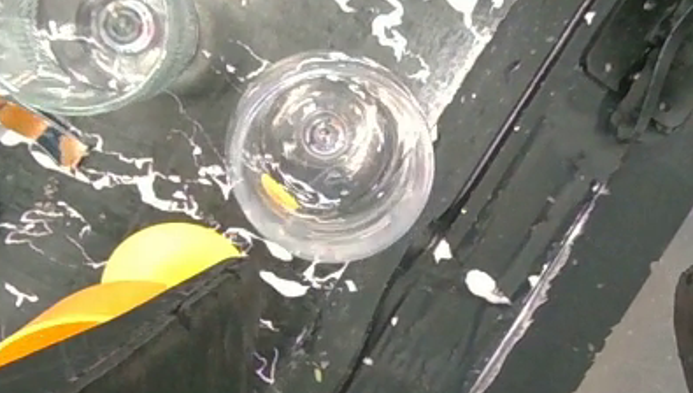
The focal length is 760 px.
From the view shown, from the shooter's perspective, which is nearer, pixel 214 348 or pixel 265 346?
pixel 214 348

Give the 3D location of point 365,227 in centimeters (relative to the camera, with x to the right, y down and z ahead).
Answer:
(0.6, 0.9, 22.6)

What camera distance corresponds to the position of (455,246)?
41.8 centimetres

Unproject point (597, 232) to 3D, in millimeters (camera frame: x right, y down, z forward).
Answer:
(143, 21, 417)

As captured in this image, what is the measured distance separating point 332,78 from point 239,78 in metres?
0.181

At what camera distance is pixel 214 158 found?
1.317 ft

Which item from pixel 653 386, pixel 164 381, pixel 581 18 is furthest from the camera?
pixel 653 386

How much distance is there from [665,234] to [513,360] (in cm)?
11.5

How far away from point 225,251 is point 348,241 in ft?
0.630

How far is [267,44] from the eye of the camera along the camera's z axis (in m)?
0.393

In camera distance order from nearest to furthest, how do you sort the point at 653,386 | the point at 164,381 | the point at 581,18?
1. the point at 164,381
2. the point at 581,18
3. the point at 653,386

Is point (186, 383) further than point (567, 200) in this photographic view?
No

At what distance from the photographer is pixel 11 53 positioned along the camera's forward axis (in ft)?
0.948

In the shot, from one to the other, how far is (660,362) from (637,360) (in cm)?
1.5

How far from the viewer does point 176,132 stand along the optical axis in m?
0.398

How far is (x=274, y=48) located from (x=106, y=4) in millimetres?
97

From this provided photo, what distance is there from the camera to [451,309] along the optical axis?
42.3cm

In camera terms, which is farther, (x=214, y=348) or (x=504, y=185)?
(x=504, y=185)

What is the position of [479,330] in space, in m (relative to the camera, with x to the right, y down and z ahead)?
(0.076, 0.076, 0.425)

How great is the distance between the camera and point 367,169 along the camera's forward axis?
223mm

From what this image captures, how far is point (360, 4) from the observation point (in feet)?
1.284

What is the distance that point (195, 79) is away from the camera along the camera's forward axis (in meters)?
0.395

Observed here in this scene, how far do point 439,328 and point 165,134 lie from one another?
0.178m
